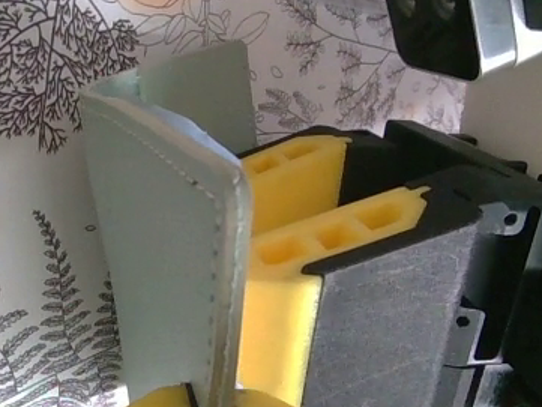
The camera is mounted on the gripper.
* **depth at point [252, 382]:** 12.3 cm
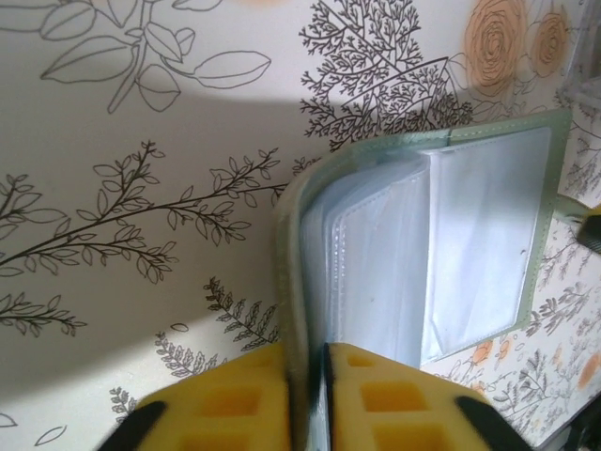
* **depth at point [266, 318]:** 11.7 cm
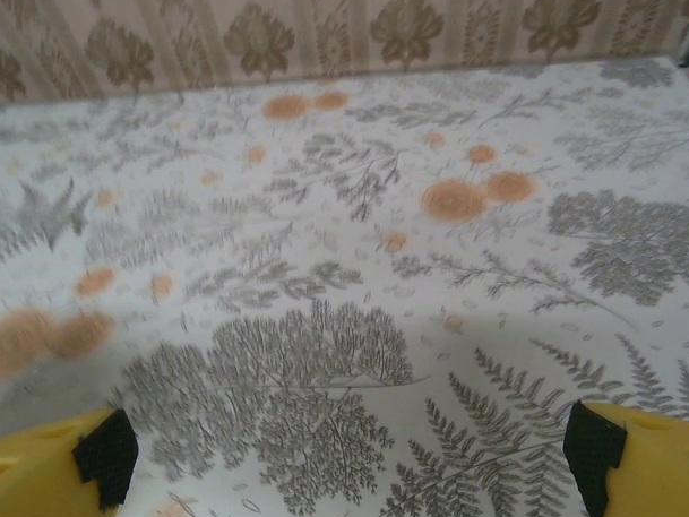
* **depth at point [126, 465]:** 9.0 cm
